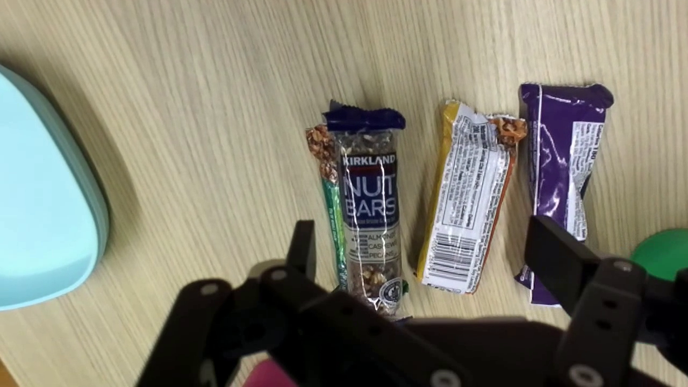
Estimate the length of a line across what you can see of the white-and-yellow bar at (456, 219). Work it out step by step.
True size ≈ 11.6 cm
Edge pixels: (438, 287), (485, 115)
Apparent size = sqrt((485 - 438)^2 + (287 - 115)^2) = 178 px
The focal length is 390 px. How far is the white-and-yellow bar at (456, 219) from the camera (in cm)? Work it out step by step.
Distance from the camera = focal length * true size / apparent size = 390 * 11.6 / 178 = 25.4 cm
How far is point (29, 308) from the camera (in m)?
0.35
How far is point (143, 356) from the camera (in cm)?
35.0
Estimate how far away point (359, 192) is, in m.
0.23
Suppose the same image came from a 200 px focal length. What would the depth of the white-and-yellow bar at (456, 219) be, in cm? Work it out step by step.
Distance from the camera = focal length * true size / apparent size = 200 * 11.6 / 178 = 13.0 cm
